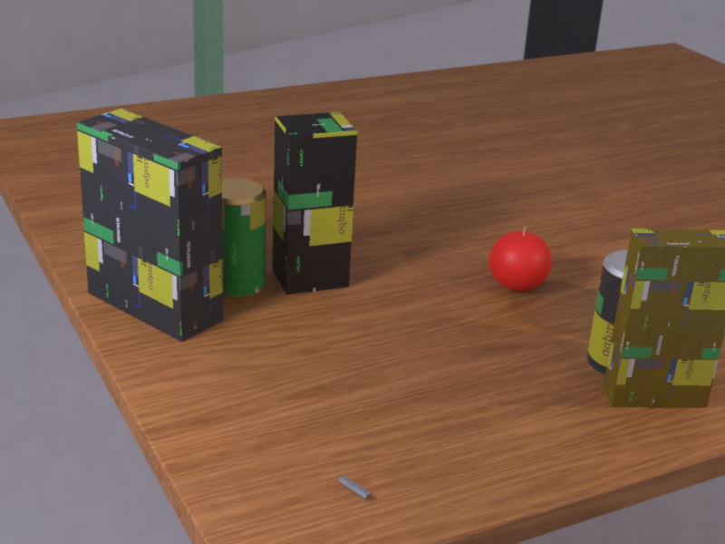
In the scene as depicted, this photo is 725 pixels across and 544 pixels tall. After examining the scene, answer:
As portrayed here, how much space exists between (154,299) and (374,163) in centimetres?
54.3

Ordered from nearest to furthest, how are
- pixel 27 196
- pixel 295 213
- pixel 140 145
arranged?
pixel 140 145
pixel 295 213
pixel 27 196

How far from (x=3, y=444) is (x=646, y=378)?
5.554 ft

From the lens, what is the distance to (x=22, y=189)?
151.4cm

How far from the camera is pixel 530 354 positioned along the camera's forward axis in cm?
121.5

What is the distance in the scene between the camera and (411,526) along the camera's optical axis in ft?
3.160

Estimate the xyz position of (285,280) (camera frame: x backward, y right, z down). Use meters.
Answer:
(-1.295, -0.086, 0.010)

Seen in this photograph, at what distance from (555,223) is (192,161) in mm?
574

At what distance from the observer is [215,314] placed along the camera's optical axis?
122.7 cm

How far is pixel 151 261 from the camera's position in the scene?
1.185m

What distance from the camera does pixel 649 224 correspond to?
1.522m

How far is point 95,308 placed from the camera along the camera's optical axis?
1.252 metres

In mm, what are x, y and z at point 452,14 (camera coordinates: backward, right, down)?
(-5635, 443, -1261)

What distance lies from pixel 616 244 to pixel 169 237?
604 mm

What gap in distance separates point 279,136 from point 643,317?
437 mm

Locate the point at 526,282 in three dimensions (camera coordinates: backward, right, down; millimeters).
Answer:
(-1307, 186, 12)

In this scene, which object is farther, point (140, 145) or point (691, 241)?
point (140, 145)

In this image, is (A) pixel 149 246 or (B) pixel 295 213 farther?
(B) pixel 295 213

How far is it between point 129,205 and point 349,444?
342 millimetres

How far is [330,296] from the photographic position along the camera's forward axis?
1.303m

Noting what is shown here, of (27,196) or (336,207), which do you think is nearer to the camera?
(336,207)

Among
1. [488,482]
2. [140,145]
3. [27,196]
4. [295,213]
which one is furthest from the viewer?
[27,196]

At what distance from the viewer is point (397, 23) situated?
545.4cm
